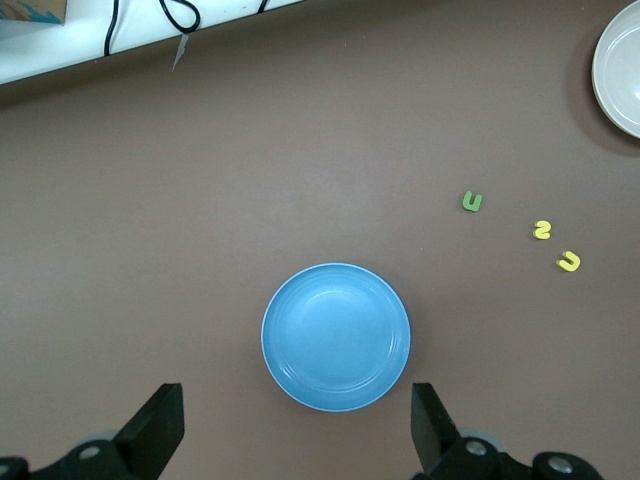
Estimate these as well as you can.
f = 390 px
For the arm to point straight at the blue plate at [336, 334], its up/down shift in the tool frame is 9.3 centimetres down.
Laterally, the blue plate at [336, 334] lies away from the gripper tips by 2.8 centimetres to the right.
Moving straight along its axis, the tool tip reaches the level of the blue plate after 36.1 centimetres.
